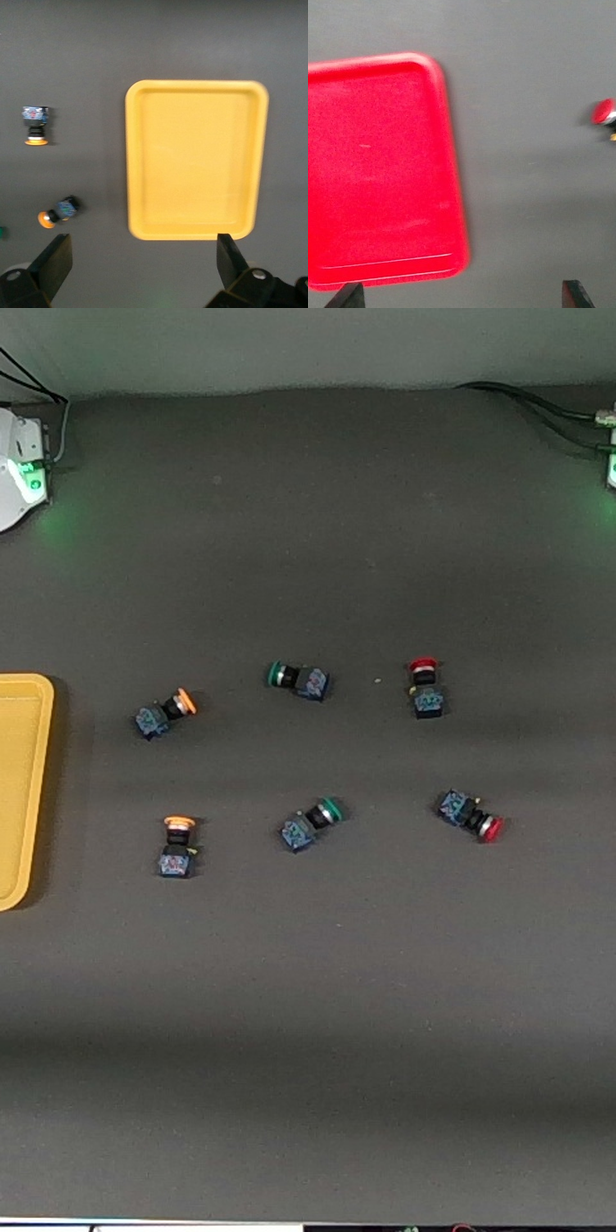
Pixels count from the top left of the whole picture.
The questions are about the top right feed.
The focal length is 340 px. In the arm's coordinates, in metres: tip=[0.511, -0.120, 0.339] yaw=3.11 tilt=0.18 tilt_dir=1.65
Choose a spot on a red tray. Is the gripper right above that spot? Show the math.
Red tray: at (352, 166)
Where the gripper would land: (473, 157)
Offset right in the picture ≈ -0.177 m
Offset up in the picture ≈ -0.009 m
Picture right, in the arm's axes = (cos(yaw), sin(yaw)) = (cos(3.11), sin(3.11)) = (-1.000, 0.032)
Picture up, in the arm's axes = (-sin(yaw), cos(yaw)) = (-0.032, -1.000)
Move = offset right × picture right + offset up × picture up = -0.177 × (-1.000, 0.032) + (-0.009) × (-0.032, -1.000) = (0.177, 0.003) m
Goal = tip + move = (0.511, -0.120) + (0.177, 0.003) = (0.688, -0.117) m
Distance to move = √(0.177² + 0.003²) = 0.177 m
Lined up (within 0.02 m)? 0.177 ≥ 0.02, so no
